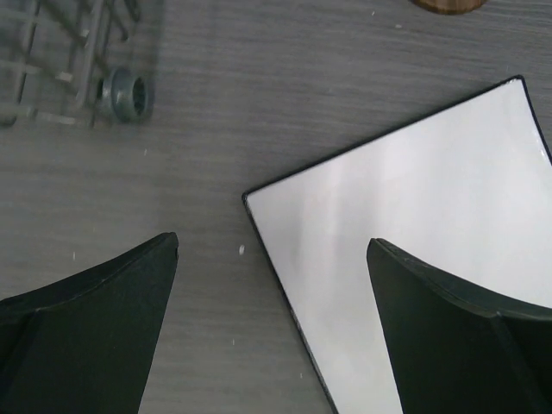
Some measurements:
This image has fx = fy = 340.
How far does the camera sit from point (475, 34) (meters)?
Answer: 0.259 meters
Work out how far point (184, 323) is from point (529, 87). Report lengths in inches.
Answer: 12.3 inches
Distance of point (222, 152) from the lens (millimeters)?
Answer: 239 millimeters
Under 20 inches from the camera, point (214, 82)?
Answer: yes
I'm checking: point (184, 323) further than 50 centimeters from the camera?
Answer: no
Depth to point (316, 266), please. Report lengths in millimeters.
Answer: 238 millimeters
